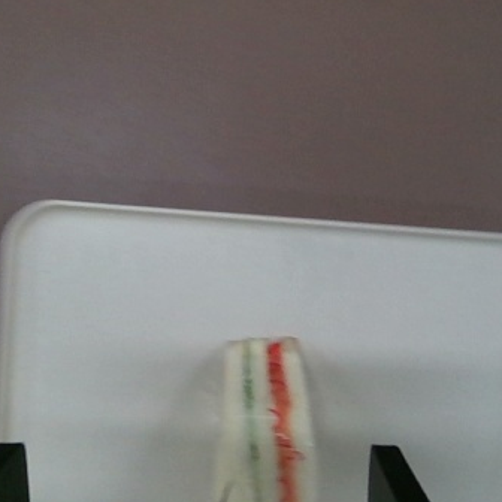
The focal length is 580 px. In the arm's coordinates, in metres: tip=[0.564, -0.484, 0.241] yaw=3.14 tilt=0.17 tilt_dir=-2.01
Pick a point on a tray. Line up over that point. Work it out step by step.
Tray: at (423, 326)
Where the gripper would land: (202, 339)
Error right in the image ≈ 0.156 m
Error up in the image ≈ 0.005 m
Image right, in the arm's axes = (cos(yaw), sin(yaw)) = (cos(3.14), sin(3.14)) = (-1.000, 0.002)
Image up, in the arm's axes = (-sin(yaw), cos(yaw)) = (-0.002, -1.000)
Move = error right * image right + error up * image up = 0.156 * (-1.000, 0.002) + 0.005 * (-0.002, -1.000) = (-0.156, -0.005) m
Goal = tip + move = (0.564, -0.484) + (-0.156, -0.005) = (0.408, -0.489) m
Distance to move = sqrt((-0.156)^2 + (-0.005)^2) = 0.156 m
Lined up already (within 0.02 m)? 0.156 >= 0.02, so no
